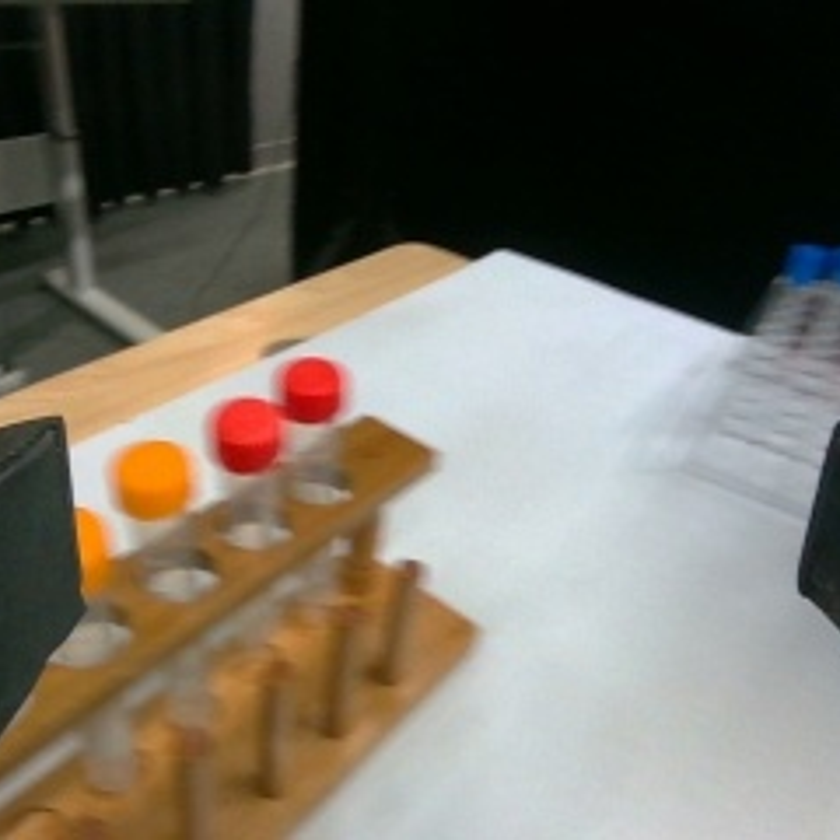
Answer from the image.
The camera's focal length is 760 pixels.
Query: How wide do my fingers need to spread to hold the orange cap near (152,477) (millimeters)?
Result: 19 mm.
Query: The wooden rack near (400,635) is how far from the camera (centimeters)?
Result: 26.3 cm.
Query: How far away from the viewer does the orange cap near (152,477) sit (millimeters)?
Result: 192 mm.
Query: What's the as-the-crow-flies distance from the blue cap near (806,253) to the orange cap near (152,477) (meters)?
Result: 0.380 m.
